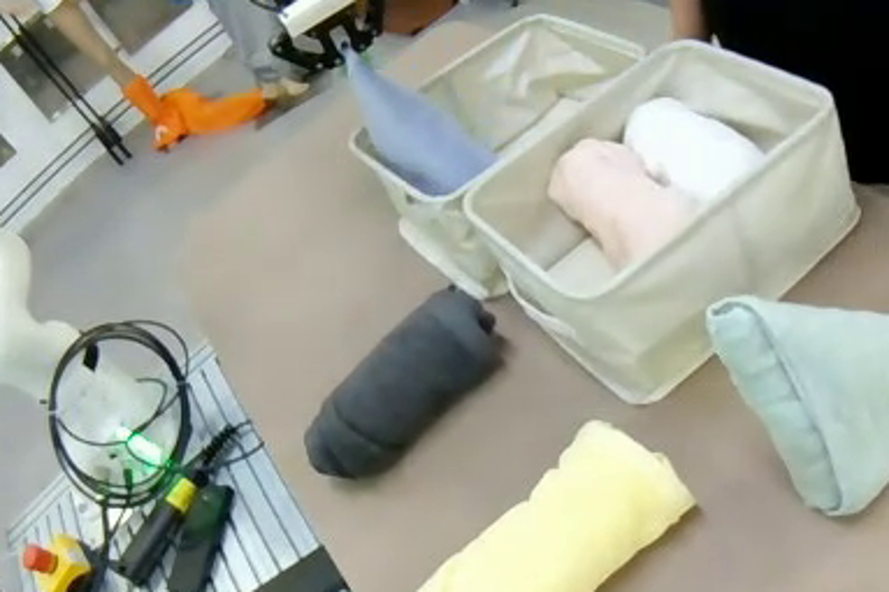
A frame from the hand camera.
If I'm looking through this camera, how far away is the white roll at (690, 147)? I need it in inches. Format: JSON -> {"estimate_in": 28.6}
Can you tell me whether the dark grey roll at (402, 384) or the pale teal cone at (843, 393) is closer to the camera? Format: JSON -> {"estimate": "pale teal cone"}
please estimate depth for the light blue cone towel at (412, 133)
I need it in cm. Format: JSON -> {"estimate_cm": 83.7}
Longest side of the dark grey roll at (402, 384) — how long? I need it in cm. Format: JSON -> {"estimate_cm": 21.5}
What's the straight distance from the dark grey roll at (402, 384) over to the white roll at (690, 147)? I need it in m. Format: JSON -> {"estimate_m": 0.333}
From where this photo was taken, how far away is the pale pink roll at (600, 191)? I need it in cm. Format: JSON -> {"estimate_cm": 74.9}
